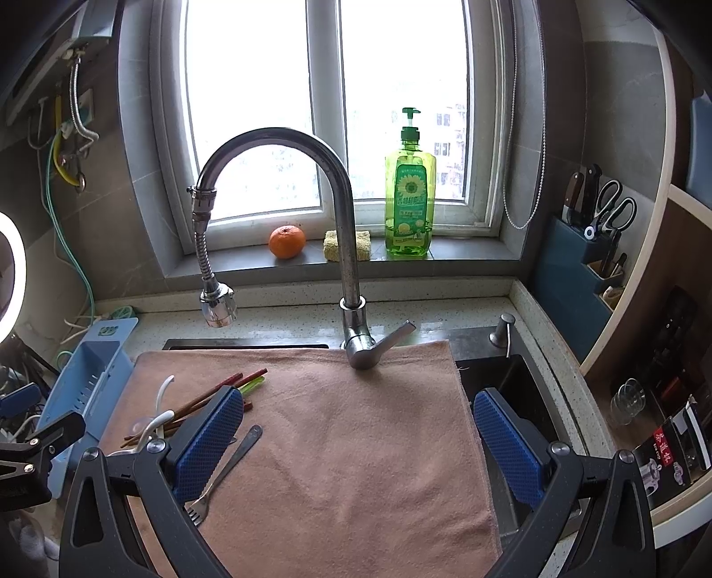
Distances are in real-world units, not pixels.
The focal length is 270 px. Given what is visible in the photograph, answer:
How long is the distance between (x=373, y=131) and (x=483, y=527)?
0.682m

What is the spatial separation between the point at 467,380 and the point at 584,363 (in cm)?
20.3

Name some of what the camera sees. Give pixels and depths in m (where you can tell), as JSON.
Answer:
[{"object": "whole sink", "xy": [521, 378], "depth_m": 0.391}, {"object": "sponge", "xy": [332, 245]}]

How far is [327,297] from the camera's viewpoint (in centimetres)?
54.7

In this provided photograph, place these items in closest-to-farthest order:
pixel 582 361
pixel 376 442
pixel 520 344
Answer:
1. pixel 376 442
2. pixel 582 361
3. pixel 520 344

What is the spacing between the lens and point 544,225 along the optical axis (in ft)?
1.470

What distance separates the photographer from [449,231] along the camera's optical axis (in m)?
0.591

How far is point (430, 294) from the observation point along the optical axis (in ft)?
1.785

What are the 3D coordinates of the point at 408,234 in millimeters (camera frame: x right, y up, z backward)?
(94, 138, -494)

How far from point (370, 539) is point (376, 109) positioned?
703 mm

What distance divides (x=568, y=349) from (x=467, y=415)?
0.244 m

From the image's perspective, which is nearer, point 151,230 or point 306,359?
point 306,359

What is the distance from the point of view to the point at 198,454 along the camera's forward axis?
0.073 m

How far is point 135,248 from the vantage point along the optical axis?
461mm

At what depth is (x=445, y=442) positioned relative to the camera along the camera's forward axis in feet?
0.903

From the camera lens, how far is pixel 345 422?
12.07 inches

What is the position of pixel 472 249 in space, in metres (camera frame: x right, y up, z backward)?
(0.247, 0.129, -0.547)

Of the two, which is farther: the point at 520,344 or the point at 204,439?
the point at 520,344
